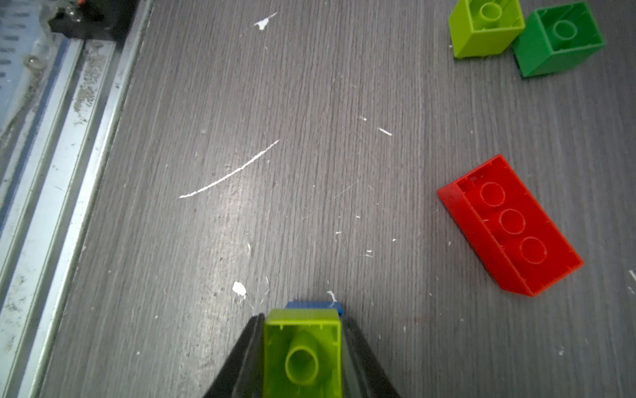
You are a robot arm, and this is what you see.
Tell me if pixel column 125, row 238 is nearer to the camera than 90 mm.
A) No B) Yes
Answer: A) No
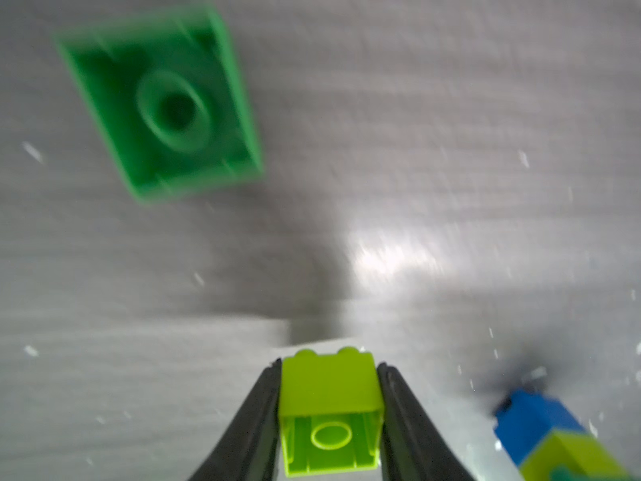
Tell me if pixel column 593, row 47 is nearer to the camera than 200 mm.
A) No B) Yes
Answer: B) Yes
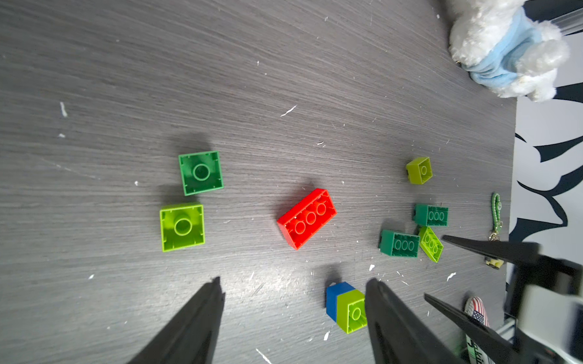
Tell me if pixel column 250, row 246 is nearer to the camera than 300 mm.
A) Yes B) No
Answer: A) Yes
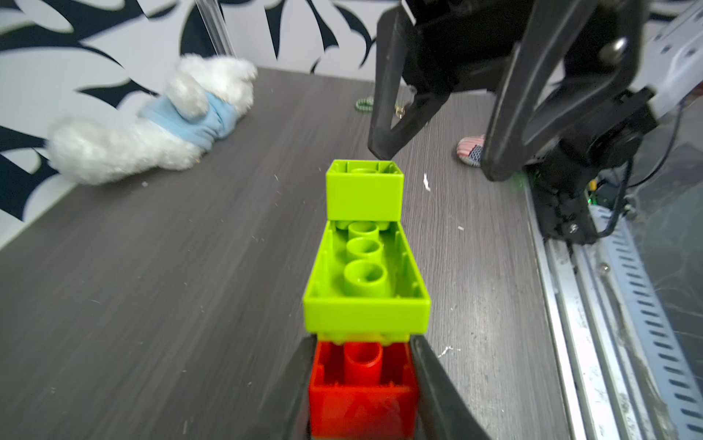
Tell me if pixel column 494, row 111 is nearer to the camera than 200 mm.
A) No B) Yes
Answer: B) Yes
